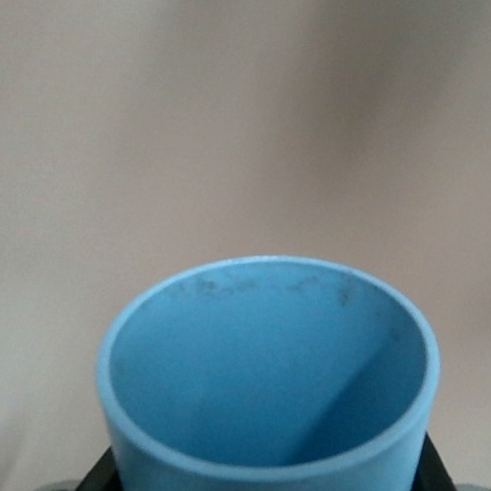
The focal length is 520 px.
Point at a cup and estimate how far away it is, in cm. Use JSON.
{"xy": [266, 383], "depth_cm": 16.0}
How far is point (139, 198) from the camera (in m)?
0.396
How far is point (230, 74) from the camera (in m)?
0.388
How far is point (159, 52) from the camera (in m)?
0.374
